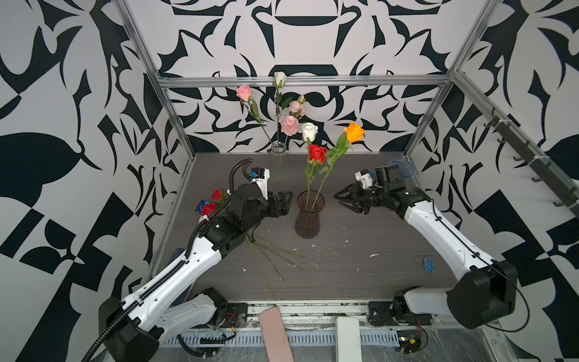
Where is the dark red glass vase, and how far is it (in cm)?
(307, 224), 94.6 cm
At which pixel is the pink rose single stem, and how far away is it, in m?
(243, 92), 0.852 m
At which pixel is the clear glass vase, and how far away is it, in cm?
(280, 169), 106.2 cm
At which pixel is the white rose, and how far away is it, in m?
(280, 77), 0.895 m
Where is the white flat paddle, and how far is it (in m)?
(348, 343), 0.662 m
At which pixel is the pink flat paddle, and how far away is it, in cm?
(277, 343), 68.3 cm
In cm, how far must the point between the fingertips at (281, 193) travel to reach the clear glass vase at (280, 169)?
33.3
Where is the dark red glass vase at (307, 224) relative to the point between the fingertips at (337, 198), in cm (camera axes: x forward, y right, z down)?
14.5, -9.4, 12.1
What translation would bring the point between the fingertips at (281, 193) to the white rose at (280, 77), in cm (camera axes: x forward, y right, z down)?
15.5, -1.1, -44.0
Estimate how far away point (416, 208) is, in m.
0.544
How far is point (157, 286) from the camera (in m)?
0.425
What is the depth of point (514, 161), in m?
0.635
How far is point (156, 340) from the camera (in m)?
0.437
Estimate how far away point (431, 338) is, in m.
0.713
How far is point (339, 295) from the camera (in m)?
0.800
